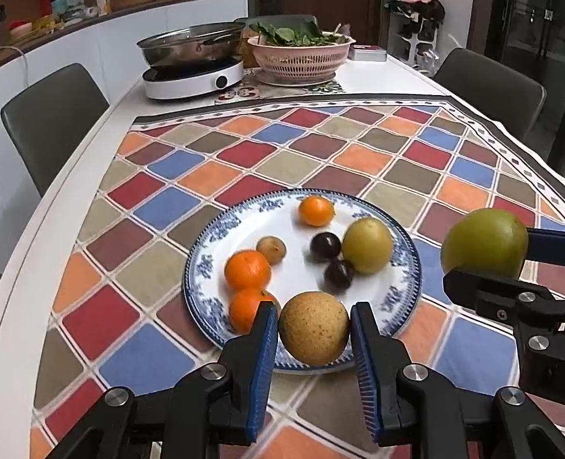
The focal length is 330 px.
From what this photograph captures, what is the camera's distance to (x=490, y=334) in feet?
0.76

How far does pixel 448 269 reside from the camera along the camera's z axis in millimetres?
147

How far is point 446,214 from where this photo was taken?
0.35 m

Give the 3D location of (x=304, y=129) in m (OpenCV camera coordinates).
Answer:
(0.035, -0.166, 0.523)

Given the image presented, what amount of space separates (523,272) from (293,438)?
283mm

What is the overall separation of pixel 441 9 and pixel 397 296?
2140mm

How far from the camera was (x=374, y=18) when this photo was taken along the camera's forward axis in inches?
74.68

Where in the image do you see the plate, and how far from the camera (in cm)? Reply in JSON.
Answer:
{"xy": [211, 256], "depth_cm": 30.9}

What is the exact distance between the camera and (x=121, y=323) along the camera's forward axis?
265 mm

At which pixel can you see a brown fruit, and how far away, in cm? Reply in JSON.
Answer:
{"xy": [313, 328], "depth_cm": 11.1}

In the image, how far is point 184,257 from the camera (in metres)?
0.32

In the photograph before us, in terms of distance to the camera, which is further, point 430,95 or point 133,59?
point 133,59

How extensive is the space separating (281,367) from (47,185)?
0.70 m

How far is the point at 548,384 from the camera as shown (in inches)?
2.48

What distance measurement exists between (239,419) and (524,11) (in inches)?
78.38

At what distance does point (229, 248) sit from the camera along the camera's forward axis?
12.62 inches

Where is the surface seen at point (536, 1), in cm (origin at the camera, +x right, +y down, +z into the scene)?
(123.2, -116.0, 95.0)

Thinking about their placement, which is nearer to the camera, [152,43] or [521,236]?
[521,236]

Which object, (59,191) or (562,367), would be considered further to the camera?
(59,191)
